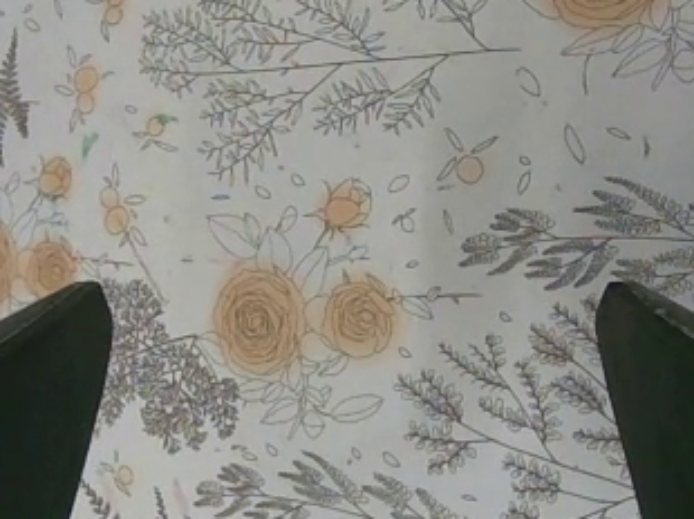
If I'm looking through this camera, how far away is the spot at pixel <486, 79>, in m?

0.28

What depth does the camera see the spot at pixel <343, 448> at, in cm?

31

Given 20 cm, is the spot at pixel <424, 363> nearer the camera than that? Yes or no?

no

